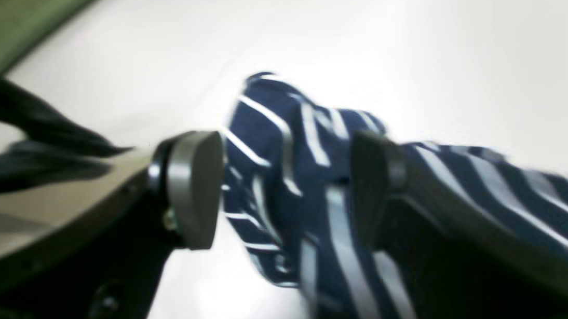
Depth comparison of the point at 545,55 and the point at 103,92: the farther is the point at 103,92.
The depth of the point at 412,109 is 30.7 cm.
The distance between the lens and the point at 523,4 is 30.8 cm.
